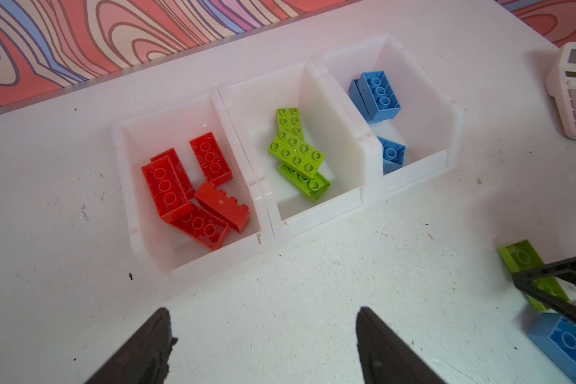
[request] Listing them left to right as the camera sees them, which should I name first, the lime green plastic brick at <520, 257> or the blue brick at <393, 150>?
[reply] the blue brick
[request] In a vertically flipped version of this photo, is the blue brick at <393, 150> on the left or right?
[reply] right
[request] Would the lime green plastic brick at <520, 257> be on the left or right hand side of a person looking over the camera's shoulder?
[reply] right
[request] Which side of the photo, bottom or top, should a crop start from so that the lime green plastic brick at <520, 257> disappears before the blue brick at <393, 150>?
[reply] bottom
